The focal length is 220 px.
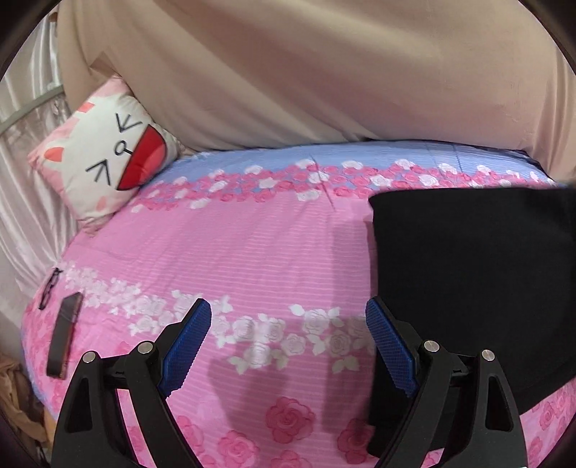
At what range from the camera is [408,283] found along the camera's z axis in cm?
17.7

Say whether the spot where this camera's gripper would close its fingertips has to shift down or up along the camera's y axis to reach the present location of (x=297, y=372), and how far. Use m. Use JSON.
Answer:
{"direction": "down", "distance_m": 0.069}

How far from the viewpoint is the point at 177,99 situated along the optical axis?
1.292 ft

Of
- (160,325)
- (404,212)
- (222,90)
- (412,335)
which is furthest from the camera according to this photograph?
(222,90)

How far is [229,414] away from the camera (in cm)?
13.3

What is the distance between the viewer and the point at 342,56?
0.245 meters

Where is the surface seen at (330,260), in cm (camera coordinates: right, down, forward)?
(4.4, 2.0, 23.3)

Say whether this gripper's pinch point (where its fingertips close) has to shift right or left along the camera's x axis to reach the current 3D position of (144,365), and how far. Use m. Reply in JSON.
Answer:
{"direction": "left", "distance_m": 0.050}

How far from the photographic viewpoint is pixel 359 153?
0.404 metres

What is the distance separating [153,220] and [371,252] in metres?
0.377

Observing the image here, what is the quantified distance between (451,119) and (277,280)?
0.417 m

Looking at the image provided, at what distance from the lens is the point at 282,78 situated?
0.318 meters

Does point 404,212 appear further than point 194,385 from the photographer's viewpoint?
Yes

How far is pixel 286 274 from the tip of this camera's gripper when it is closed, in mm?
100

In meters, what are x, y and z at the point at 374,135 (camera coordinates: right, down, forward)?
(0.178, -0.219, 0.401)

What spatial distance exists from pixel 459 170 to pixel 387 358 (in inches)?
16.34

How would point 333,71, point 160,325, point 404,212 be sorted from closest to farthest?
point 160,325, point 404,212, point 333,71

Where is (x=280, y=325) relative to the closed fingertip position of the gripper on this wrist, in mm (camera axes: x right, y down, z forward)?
(-7, 40, 58)

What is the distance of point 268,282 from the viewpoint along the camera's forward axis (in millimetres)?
226

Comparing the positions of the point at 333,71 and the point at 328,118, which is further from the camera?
the point at 328,118

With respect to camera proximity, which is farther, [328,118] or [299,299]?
[328,118]

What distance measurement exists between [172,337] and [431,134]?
50.1 cm

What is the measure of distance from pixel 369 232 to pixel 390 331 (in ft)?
0.607

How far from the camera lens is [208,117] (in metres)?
0.429

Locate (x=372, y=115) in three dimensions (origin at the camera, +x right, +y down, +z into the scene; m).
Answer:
(0.154, -0.233, 0.343)

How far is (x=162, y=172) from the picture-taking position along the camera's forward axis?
0.542 metres

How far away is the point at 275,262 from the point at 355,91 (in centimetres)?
30.9
